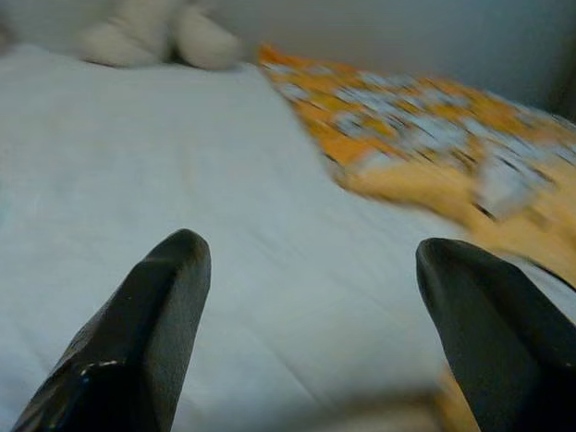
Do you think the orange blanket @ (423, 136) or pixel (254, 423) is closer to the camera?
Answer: Pixel (254, 423).
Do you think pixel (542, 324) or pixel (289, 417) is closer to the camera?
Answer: Pixel (542, 324).
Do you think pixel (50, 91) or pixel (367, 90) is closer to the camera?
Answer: Pixel (50, 91).
